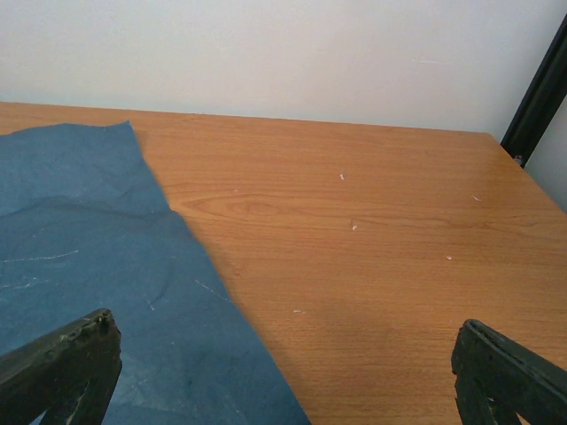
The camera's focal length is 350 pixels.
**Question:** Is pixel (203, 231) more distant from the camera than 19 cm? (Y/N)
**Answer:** Y

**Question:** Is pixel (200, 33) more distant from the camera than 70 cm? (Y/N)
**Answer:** N

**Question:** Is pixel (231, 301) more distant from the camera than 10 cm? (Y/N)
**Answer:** Y

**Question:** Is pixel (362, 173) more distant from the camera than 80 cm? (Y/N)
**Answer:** N

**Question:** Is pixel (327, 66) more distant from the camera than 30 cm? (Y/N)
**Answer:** Y

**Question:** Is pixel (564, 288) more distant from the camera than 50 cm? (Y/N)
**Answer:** N

